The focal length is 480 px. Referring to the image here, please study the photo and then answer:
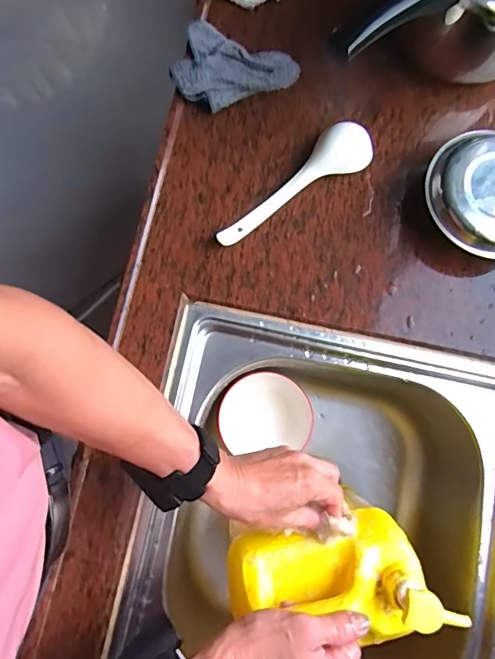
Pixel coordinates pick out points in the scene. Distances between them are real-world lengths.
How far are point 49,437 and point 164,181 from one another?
1.042ft

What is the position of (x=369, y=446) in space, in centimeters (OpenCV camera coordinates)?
(18.6, 17.7, 73.9)

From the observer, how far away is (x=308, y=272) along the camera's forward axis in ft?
1.836

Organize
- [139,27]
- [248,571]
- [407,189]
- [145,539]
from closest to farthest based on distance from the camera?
[248,571]
[145,539]
[407,189]
[139,27]

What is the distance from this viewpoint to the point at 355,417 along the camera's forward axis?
73.7 centimetres

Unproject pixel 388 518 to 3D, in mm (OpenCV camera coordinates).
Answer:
(149, 199, 516)

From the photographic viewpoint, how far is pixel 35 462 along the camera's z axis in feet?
1.178

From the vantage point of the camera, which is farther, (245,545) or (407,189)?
(407,189)

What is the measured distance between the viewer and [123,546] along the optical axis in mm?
515

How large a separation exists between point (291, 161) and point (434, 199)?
6.96 inches

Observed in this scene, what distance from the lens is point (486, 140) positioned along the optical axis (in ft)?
1.747

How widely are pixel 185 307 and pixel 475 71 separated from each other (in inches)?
18.40

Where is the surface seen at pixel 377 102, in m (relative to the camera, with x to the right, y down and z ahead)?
(0.166, -0.291, 0.595)

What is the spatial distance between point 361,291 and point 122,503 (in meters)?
0.354

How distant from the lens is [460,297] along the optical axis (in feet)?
1.850

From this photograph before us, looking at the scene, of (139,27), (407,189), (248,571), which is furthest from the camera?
(139,27)

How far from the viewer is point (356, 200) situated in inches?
22.81

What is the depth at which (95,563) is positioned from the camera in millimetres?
511

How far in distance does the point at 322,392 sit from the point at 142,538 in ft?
1.095

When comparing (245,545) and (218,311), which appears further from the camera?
(218,311)

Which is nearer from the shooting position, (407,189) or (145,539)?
(145,539)

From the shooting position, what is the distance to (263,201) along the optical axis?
56.8 cm

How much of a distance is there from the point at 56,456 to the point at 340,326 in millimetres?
325
